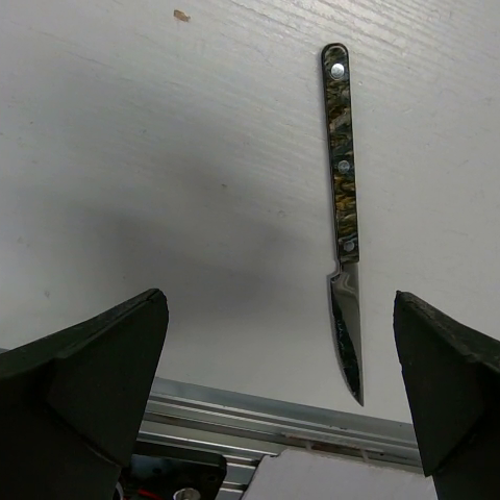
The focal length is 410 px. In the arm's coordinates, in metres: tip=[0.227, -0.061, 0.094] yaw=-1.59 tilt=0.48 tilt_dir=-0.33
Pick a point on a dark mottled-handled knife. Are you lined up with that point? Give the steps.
Dark mottled-handled knife: pixel (343, 177)
Going straight down, the gripper lands at: (260, 220)
Error right in the picture ≈ 0.044 m
Error up in the picture ≈ 0.025 m
Picture right, in the arm's axes = (cos(yaw), sin(yaw)) = (cos(-1.59), sin(-1.59)) = (-0.019, -1.000)
Picture up, in the arm's axes = (-sin(yaw), cos(yaw)) = (1.000, -0.019)
Move = error right × picture right + error up × picture up = 0.044 × (-0.019, -1.000) + 0.025 × (1.000, -0.019) = (0.024, -0.044) m
New position = tip + move = (0.227, -0.061) + (0.024, -0.044) = (0.251, -0.105) m
Distance to move = √(0.024² + (-0.044)²) = 0.050 m
Lined up (within 0.02 m)? 0.050 ≥ 0.02, so no
